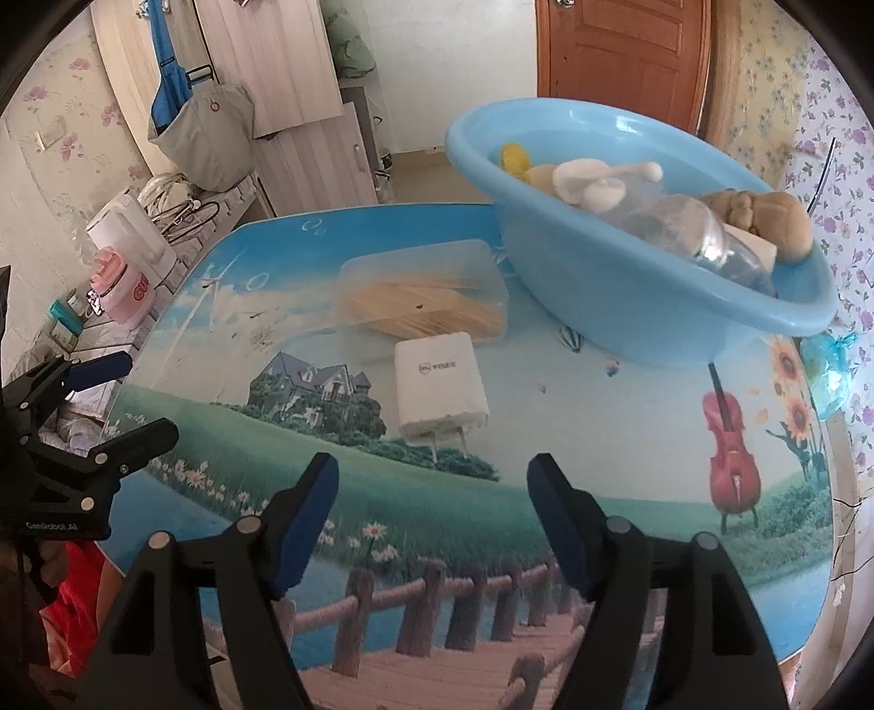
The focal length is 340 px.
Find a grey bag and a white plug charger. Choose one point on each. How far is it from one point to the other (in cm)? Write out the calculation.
Grey bag: pixel (207, 139), depth ≈ 53.1 cm
White plug charger: pixel (441, 395), depth ≈ 13.7 cm
Gap across the image ≈ 79.1 cm
Depth gap = 53.1 - 13.7 = 39.4 cm
Distance = √(gap across the image² + depth gap²) = √(79.1² + 39.4²) = 88.4 cm
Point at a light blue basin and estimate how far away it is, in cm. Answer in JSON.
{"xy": [650, 306], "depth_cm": 10.7}
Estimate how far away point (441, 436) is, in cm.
15.4
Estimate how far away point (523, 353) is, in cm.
17.4
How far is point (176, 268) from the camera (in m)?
0.521
